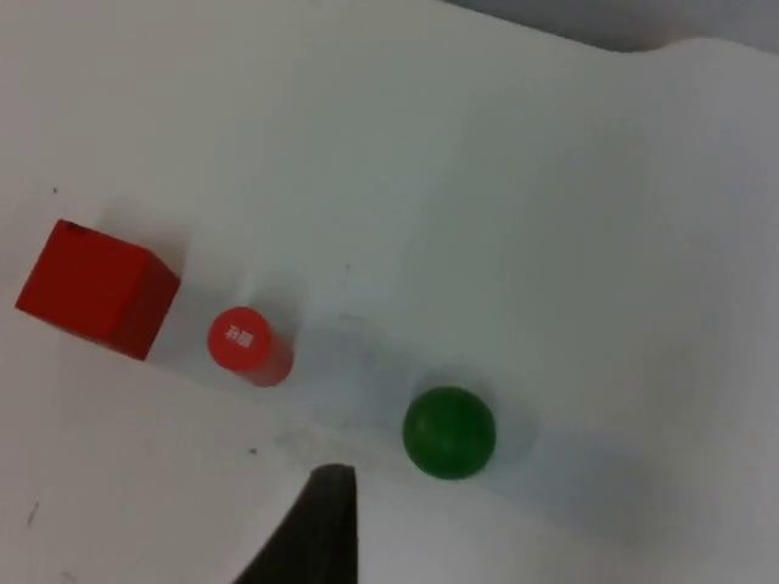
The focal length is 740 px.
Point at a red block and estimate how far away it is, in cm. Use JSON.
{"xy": [99, 286], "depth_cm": 35.3}
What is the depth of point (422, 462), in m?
0.346
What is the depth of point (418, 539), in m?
0.363
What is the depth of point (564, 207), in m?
0.408
